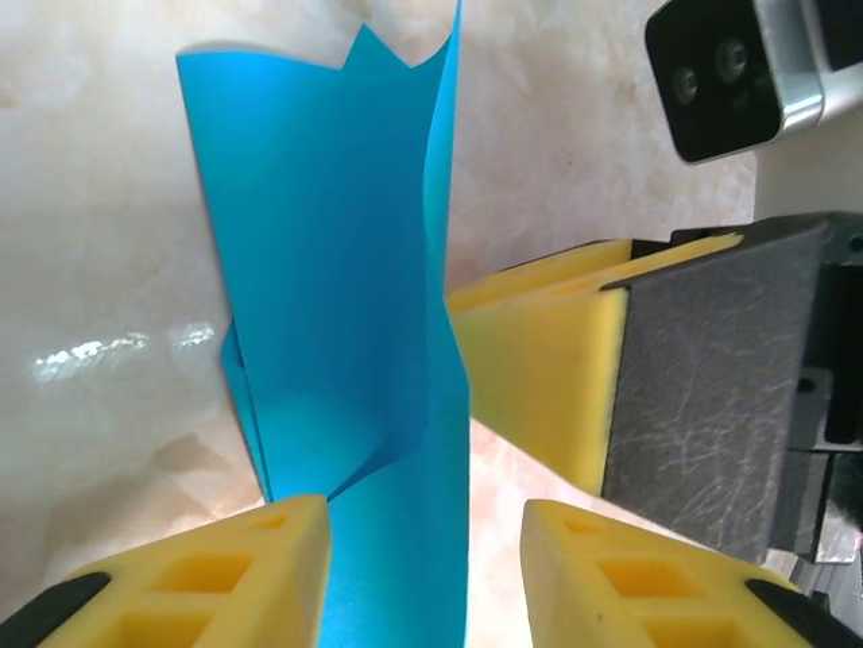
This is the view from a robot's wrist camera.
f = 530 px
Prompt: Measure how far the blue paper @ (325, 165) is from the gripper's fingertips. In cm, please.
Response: That's about 8.3 cm.

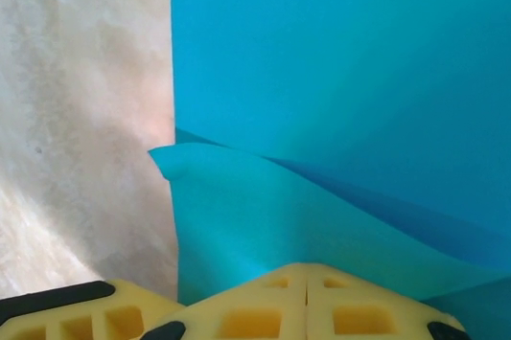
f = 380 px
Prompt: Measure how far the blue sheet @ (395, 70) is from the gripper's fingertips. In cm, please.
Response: That's about 5.6 cm.

